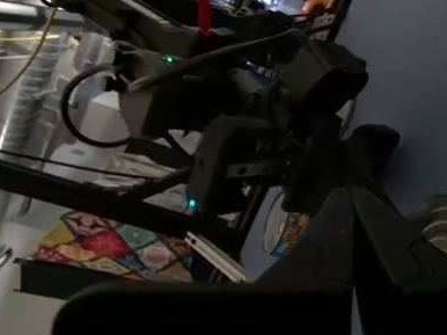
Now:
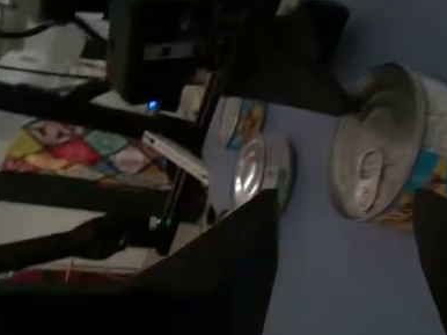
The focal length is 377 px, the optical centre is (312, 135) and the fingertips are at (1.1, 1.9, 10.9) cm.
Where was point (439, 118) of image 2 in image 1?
out of view
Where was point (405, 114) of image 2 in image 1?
out of view
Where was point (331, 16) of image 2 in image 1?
[382, 139]
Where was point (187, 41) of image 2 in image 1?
[262, 162]
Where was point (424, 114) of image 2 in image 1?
out of view
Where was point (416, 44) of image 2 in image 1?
out of view
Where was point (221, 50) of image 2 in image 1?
[287, 170]
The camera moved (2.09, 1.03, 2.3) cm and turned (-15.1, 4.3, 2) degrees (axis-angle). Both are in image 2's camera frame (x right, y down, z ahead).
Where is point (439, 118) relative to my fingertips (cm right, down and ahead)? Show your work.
Same point in image 1: out of view, so can't triangulate
Estimated depth ≈ 17.9 cm
Right of the camera = (x − centre x) × depth ÷ focal length = (439 − 312) × 17.9 ÷ 377 = 6.0 cm
Down from the camera = (y − centre y) × depth ÷ focal length = (118 − 135) × 17.9 ÷ 377 = -0.8 cm
From the fingertips = (right, down, depth) − fingertips = (6.0, -0.8, 17.9) − (1.1, 1.9, 10.9) = (4.9, -2.7, 7.0) cm
Would closing now pinch that exact spot? no
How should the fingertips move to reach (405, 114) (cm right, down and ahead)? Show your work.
Same point in image 1: out of view, so can't triangulate
Estimated depth ≈ 18.8 cm
Right of the camera = (x − centre x) × depth ÷ focal length = (405 − 312) × 18.8 ÷ 377 = 4.6 cm
Down from the camera = (y − centre y) × depth ÷ focal length = (114 − 135) × 18.8 ÷ 377 = -1.0 cm
From the fingertips = (right, down, depth) − fingertips = (4.6, -1.0, 18.8) − (1.1, 1.9, 10.9) = (3.5, -2.9, 7.9) cm
Would closing now pinch that exact spot? no
